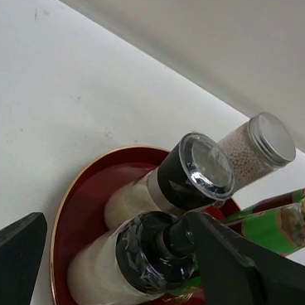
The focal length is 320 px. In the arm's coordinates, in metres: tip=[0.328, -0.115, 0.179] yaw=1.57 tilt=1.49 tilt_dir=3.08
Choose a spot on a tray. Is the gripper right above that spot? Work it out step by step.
Tray: at (64, 255)
Where the gripper would land: (10, 298)
Gap right in the picture ≈ 0.040 m
Gap up in the picture ≈ 0.044 m
Picture right, in the arm's axes = (cos(yaw), sin(yaw)) = (cos(1.57), sin(1.57)) = (0.001, 1.000)
Picture up, in the arm's axes = (-sin(yaw), cos(yaw)) = (-1.000, 0.001)
Move = gap right × picture right + gap up × picture up = 0.040 × (0.001, 1.000) + 0.044 × (-1.000, 0.001) = (-0.044, 0.040) m
Target = tip + move = (0.328, -0.115) + (-0.044, 0.040) = (0.284, -0.075) m
Length of the move = √((-0.044)² + 0.040²) = 0.059 m
Lined up (within 0.02 m)? 0.059 ≥ 0.02, so no
